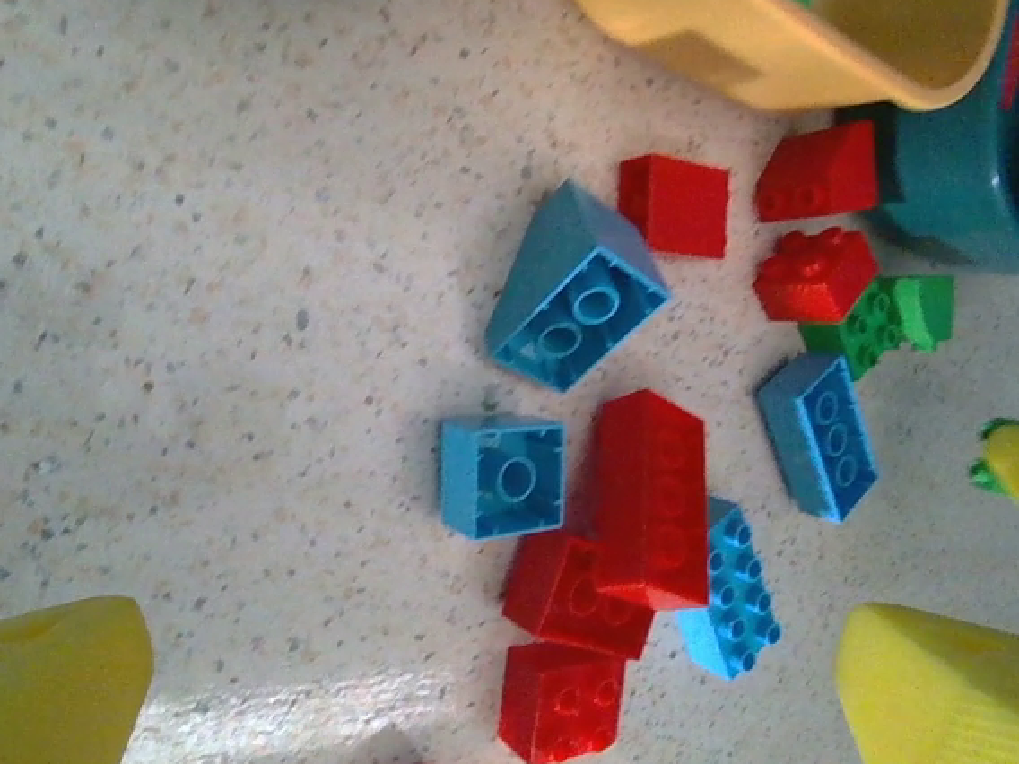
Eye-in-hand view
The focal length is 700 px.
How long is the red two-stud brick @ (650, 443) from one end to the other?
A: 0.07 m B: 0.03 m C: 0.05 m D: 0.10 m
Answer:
A
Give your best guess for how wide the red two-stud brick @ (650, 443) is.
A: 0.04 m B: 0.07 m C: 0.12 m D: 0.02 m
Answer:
A
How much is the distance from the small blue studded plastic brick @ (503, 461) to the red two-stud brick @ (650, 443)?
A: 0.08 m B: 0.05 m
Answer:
B
